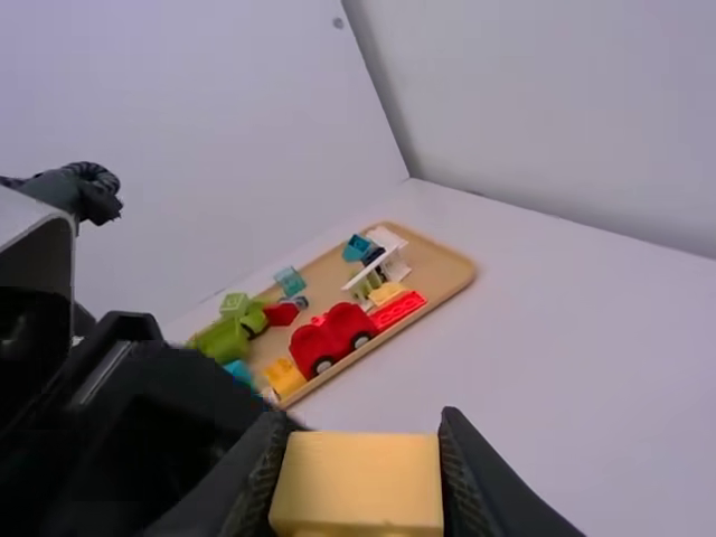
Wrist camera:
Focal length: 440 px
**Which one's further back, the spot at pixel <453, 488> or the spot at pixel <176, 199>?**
spot at pixel <176, 199>

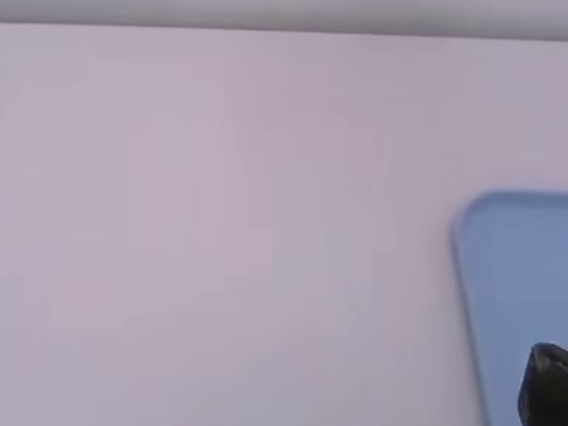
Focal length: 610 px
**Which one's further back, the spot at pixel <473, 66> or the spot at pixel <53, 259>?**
spot at pixel <473, 66>

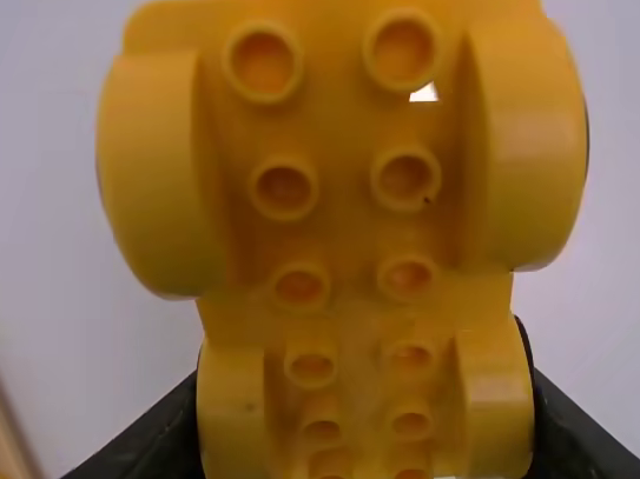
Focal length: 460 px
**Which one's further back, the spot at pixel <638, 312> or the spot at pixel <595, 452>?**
spot at pixel <638, 312>

